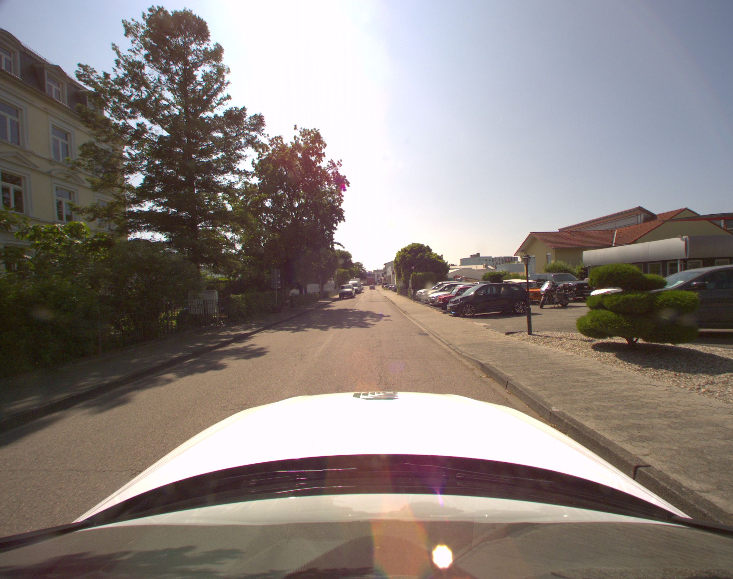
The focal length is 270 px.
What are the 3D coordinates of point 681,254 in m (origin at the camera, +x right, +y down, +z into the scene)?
(18.20, -1.93, 16.10)

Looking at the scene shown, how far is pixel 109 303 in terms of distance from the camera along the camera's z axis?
755 centimetres

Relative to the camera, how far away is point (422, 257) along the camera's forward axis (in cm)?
3028

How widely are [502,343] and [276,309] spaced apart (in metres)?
14.7

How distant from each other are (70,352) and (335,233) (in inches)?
653

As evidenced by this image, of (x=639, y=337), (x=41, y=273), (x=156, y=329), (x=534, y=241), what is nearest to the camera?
(x=639, y=337)

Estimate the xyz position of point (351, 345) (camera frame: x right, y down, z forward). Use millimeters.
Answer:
(-555, 1538, 7477)

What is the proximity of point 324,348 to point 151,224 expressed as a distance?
426 inches

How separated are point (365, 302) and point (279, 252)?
948 centimetres

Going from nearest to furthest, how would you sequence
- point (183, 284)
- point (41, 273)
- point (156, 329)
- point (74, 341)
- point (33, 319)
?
point (33, 319)
point (74, 341)
point (41, 273)
point (156, 329)
point (183, 284)

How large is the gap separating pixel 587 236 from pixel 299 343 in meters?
34.6

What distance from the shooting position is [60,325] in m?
5.92

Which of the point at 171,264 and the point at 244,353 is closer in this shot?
the point at 244,353

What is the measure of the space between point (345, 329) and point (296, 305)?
47.4ft

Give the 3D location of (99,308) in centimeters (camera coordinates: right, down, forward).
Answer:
(-669, 50, 675)

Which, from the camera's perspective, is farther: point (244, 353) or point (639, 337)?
point (244, 353)

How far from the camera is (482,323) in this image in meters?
10.7

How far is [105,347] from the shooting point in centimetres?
706

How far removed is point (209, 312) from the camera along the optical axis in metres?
13.1

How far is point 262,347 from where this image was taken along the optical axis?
7675mm

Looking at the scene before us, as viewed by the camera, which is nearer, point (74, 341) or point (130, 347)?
point (74, 341)

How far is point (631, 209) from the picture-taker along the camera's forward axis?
2992cm

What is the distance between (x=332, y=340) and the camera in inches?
321
